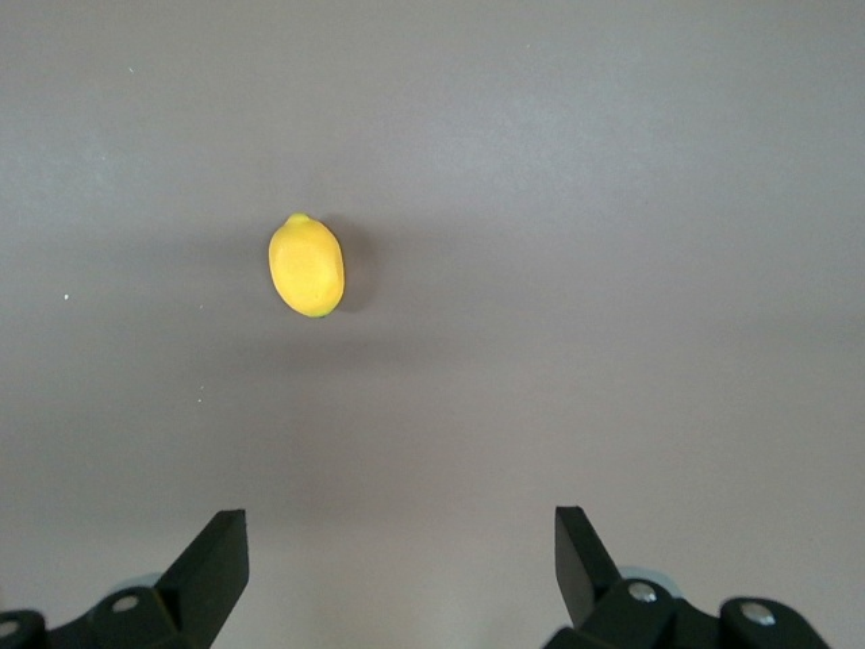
**Question:** What would you say the width of the lemon at (307, 273) is?
A: 0.3 inches
B: 2.3 inches
C: 1.1 inches
D: 0.6 inches
**Answer:** B

